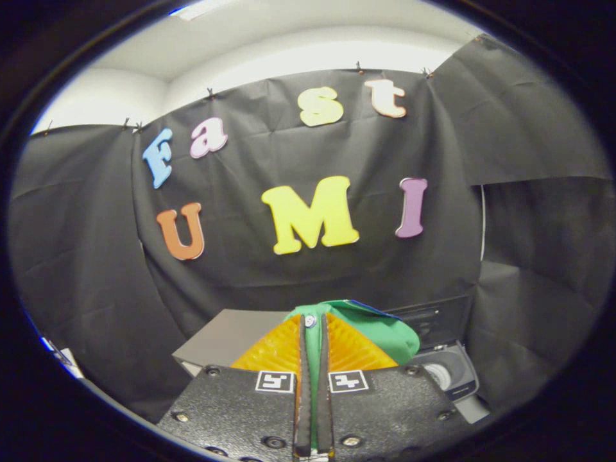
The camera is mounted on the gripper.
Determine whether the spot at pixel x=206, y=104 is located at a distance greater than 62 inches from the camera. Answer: nope
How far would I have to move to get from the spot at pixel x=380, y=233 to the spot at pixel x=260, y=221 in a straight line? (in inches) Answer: 19.8 inches
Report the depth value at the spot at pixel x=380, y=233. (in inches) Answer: 32.7 inches
